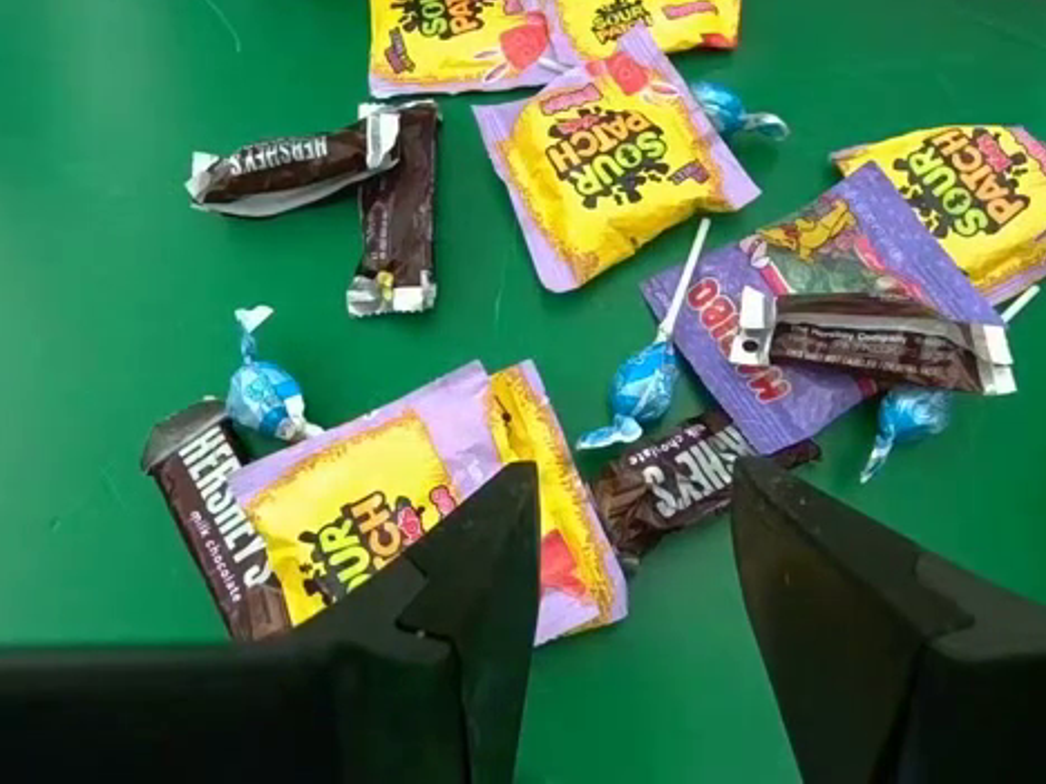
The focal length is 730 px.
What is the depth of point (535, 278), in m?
0.250
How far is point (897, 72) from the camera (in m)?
0.281
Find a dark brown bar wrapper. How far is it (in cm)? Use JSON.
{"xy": [664, 485], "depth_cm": 20.1}
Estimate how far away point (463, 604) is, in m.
0.064
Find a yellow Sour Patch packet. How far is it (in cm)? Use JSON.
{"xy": [615, 161], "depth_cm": 24.3}
